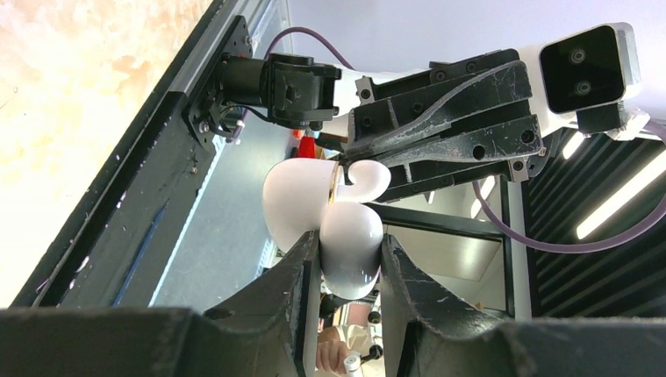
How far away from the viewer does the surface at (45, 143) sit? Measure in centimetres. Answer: 27.0 centimetres, roughly.
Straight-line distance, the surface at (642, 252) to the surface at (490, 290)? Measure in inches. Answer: Somewhere around 76.2 inches.
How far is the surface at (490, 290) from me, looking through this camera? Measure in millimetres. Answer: Roughly 4402 millimetres.
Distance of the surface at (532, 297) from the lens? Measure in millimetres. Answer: It's 3985 millimetres away.
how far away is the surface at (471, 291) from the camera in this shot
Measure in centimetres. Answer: Maybe 471.3 centimetres.
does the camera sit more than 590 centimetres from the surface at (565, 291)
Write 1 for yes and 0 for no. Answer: 0
